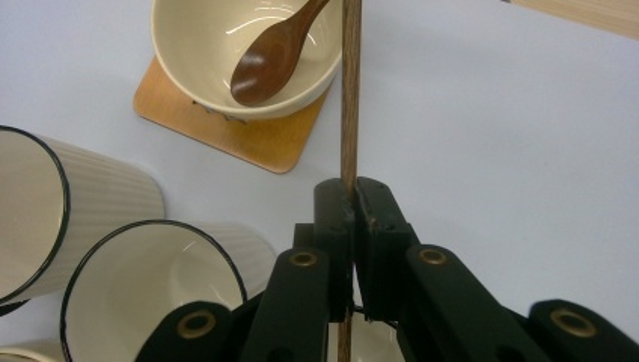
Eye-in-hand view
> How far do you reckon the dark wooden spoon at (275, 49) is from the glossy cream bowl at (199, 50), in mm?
Around 52 millimeters.
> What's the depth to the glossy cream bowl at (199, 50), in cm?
Around 22.2 centimeters.
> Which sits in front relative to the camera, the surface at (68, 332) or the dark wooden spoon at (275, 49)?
The surface at (68, 332).
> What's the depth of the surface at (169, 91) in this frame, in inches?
Around 10.0 inches.
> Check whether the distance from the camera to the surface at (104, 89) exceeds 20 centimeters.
Yep.
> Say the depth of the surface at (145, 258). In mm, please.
Around 193 millimeters.
